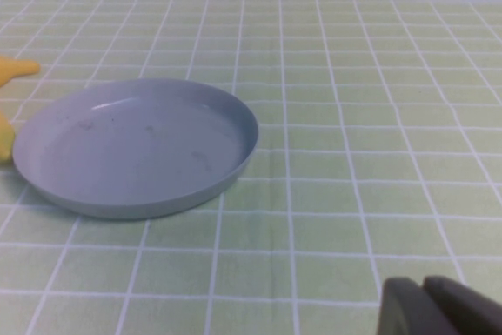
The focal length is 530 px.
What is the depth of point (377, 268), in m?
0.327
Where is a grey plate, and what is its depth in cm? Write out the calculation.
Pixel: (139, 148)
Opposite edges: (13, 149), (253, 149)
Size in the image = 253 - 13 = 240 px
Real size ≈ 18.4 cm
Distance = focal length · real size / size in the image = 530 · 18.4 / 240 = 40.6 cm
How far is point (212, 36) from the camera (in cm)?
61.7
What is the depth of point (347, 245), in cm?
34.3
